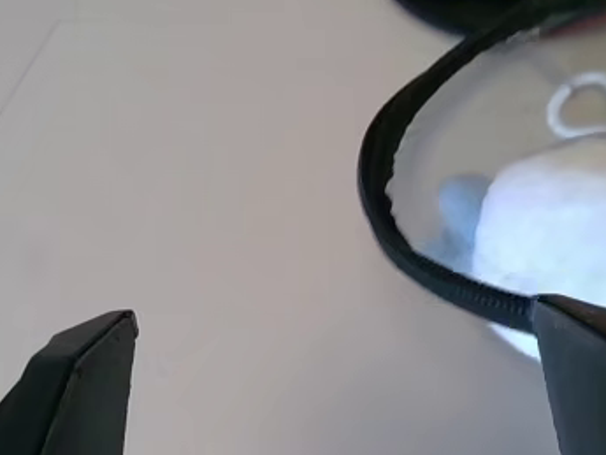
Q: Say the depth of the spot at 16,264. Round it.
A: Around 39 cm
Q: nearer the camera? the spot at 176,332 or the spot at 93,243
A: The spot at 176,332
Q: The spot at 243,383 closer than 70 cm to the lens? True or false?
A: True
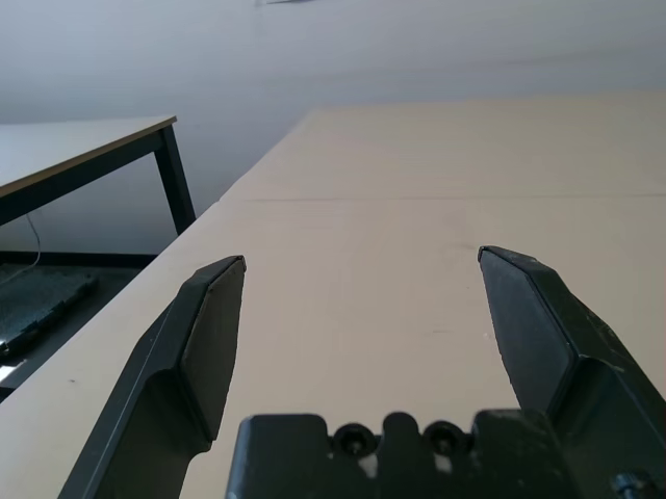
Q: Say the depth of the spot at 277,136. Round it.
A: Around 139 cm
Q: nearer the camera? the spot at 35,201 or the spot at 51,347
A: The spot at 35,201
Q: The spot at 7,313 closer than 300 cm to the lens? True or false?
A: True
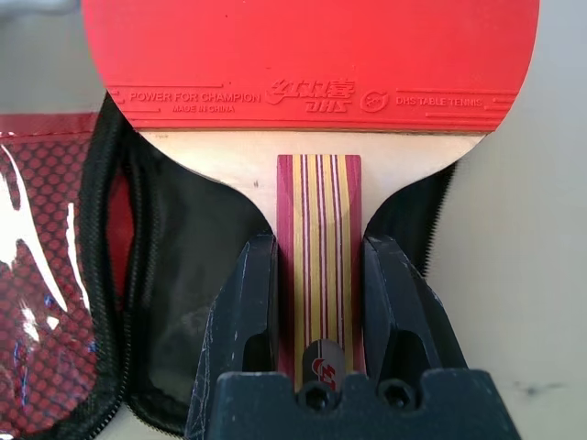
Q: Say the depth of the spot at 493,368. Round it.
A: Around 15 cm
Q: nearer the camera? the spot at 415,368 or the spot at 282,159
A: The spot at 415,368
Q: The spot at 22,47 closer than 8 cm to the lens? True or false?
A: False
